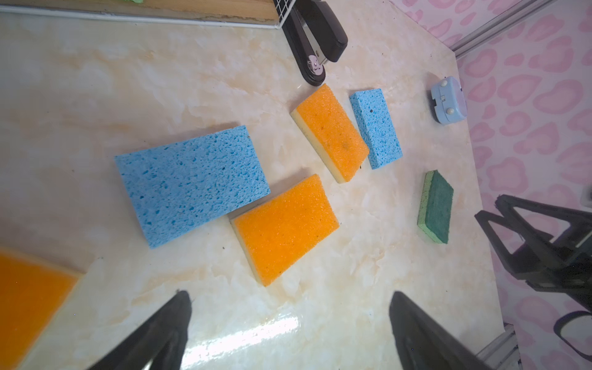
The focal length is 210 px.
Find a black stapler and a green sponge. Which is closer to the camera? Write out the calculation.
Black stapler: at (313, 30), depth ≈ 26.9 cm
Green sponge: at (436, 195), depth ≈ 39.8 cm
Depths: 26.9 < 39.8
Closer to the camera: black stapler
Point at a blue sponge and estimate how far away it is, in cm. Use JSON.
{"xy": [188, 181], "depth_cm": 19.0}
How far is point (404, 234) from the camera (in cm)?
36.0
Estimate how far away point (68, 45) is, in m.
0.17
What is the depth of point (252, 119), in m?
0.25
